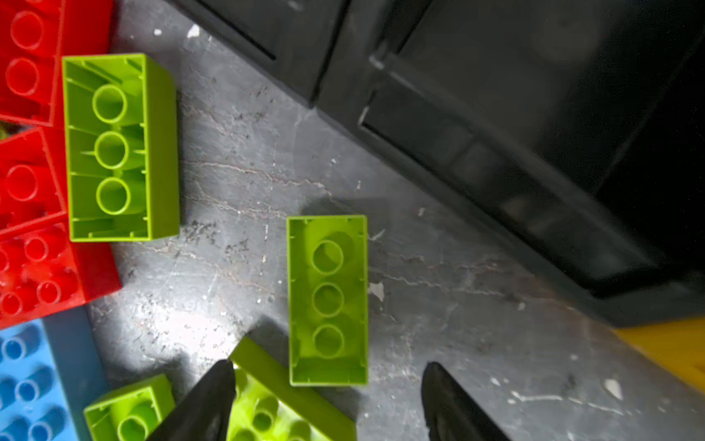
**Question:** Given the upturned lime brick seen at (x=327, y=298) and the spot at pixel (x=517, y=163), return the one closer to the camera.
A: the spot at pixel (x=517, y=163)
B: the upturned lime brick seen at (x=327, y=298)
**Answer:** A

**Question:** What's the camera depth reading for the studded lime brick seen at (x=288, y=422)?
A: 110 millimeters
B: 59 millimeters
**Answer:** A

**Question:** How far from the camera would you say the spot at pixel (x=400, y=257) is?
A: 125 millimeters
B: 272 millimeters
C: 594 millimeters
D: 57 millimeters
**Answer:** A

**Question:** In three-dimensional space, how far apart are the studded lime brick seen at (x=288, y=422) and the spot at pixel (x=65, y=4)?
A: 114 millimeters
B: 169 millimeters
**Answer:** B

